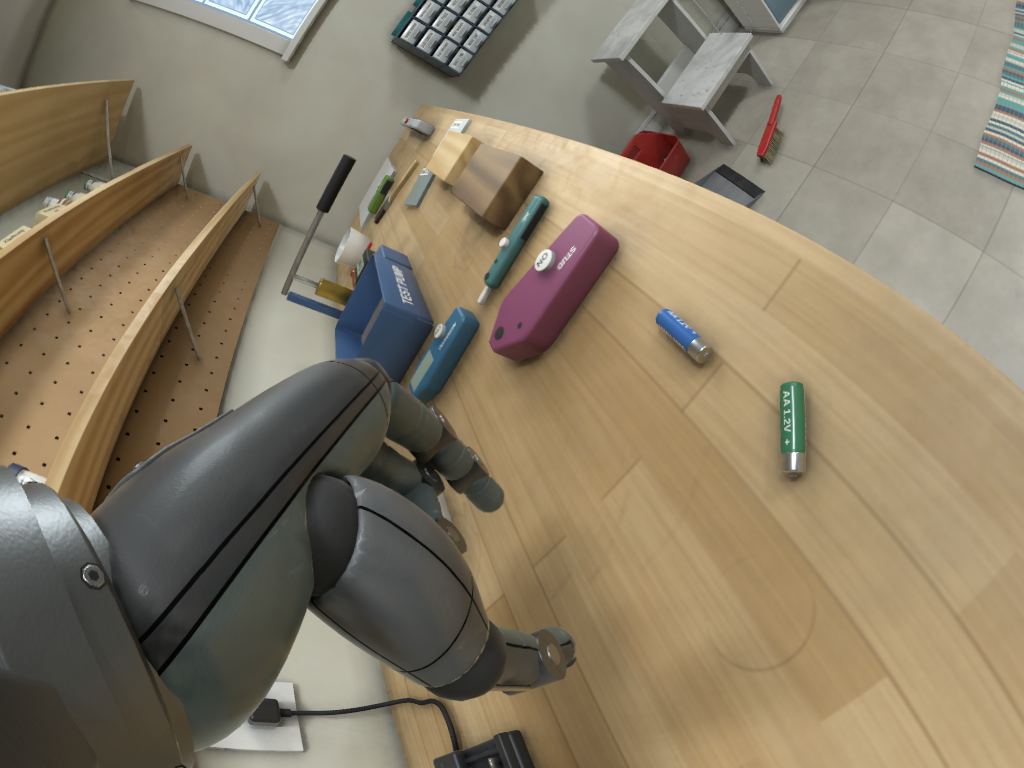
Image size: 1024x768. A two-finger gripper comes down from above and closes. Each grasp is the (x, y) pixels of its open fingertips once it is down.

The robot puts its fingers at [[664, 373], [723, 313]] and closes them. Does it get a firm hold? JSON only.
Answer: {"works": true}

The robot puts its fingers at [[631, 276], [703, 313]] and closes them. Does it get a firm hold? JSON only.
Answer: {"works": false, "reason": "misses"}

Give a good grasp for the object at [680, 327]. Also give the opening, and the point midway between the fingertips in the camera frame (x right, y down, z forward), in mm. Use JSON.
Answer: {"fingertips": [[671, 358], [703, 316]], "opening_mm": 36, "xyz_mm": [117, -31, 284]}

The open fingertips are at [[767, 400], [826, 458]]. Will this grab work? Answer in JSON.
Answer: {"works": false, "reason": "slips"}

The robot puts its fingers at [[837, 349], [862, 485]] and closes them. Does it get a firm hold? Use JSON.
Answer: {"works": false, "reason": "misses"}

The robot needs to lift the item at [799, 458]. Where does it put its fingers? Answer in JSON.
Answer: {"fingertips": [[767, 433], [826, 427]]}

